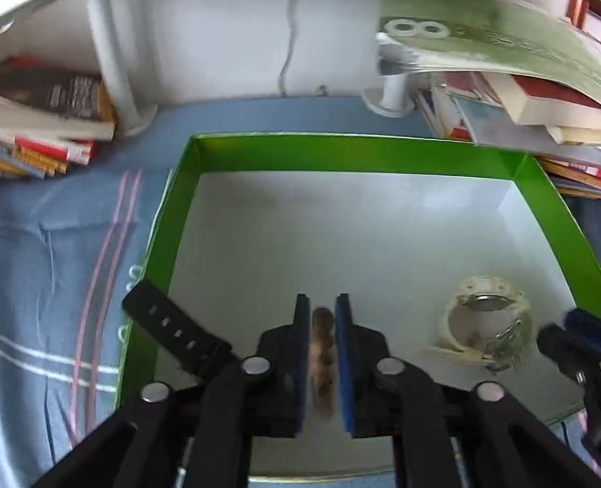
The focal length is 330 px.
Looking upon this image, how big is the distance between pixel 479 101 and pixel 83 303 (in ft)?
1.19

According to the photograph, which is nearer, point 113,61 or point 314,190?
point 314,190

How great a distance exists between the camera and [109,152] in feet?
1.04

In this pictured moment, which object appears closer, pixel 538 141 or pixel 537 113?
pixel 537 113

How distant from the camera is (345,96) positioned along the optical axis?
43.7 cm

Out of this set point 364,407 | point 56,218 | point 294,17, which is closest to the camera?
point 364,407

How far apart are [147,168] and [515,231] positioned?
0.35m

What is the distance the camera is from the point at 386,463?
0.15 metres

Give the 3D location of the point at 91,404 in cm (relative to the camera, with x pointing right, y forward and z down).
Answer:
(-14.1, 16.6, 11.0)

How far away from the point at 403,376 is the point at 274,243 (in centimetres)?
17.6

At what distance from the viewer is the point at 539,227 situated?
0.21m

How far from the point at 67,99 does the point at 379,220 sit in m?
0.37

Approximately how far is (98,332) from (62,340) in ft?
0.12

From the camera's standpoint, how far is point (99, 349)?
191 millimetres

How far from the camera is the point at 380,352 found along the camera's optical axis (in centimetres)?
8.8

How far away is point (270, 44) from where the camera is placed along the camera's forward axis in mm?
363

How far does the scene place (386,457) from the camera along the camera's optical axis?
0.498 ft

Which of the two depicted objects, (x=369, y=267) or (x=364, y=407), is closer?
(x=364, y=407)

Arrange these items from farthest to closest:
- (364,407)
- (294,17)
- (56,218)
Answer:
1. (294,17)
2. (56,218)
3. (364,407)

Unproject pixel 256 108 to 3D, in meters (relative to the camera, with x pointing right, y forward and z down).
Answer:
(-0.059, 0.397, -0.175)

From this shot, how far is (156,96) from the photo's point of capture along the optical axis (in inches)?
15.51

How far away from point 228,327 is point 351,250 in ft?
0.34

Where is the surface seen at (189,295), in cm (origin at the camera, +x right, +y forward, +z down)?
(-7.0, 19.6, 3.3)
